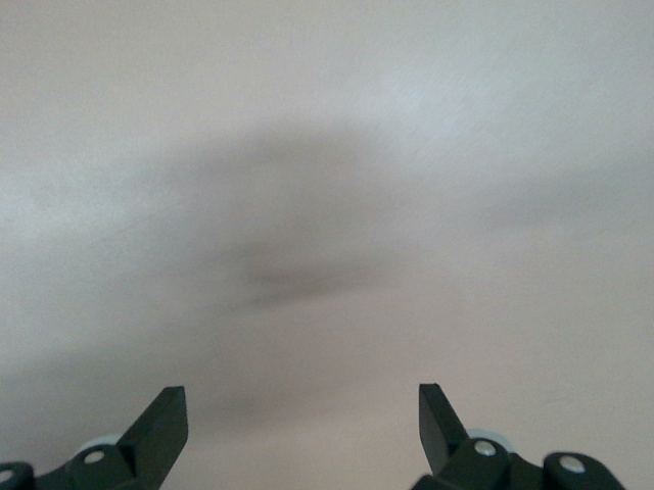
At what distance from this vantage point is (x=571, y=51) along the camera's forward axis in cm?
28.4

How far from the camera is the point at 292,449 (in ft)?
1.297

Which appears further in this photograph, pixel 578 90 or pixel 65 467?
pixel 578 90

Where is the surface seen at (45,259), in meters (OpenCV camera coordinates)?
(-0.259, 0.012, 0.356)

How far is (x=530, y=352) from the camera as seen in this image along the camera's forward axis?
350 mm

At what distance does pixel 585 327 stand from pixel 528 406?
0.091 m

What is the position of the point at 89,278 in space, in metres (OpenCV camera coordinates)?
(-0.219, 0.029, 0.358)

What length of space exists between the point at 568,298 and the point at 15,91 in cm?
48.9

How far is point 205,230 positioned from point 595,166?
31.8 centimetres

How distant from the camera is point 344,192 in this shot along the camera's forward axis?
322mm

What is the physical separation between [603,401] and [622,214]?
175 mm

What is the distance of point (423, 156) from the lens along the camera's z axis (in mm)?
311

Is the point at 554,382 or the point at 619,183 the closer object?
the point at 619,183

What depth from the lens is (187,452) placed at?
0.405 metres

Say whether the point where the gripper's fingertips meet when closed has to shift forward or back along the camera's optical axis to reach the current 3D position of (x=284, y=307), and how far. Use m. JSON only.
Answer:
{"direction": "forward", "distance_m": 0.190}

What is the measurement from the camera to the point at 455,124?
303 millimetres

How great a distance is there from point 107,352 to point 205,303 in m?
0.116

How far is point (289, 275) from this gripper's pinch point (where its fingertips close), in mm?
186

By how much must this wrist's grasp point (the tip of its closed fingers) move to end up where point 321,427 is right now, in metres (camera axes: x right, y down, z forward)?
(0.003, 0.117, 0.222)

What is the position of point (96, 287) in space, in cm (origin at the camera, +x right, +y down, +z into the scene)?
(-21.4, 3.7, 36.1)

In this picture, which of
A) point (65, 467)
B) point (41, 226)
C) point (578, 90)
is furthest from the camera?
point (41, 226)

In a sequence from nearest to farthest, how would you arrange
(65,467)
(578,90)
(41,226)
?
(65,467)
(578,90)
(41,226)

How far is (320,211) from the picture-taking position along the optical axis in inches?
12.91

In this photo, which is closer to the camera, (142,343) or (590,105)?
(590,105)

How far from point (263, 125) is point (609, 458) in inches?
17.42

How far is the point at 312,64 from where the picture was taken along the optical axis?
29.8 cm

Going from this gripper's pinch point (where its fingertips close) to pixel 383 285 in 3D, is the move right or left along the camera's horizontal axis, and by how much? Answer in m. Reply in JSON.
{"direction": "right", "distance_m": 0.058}
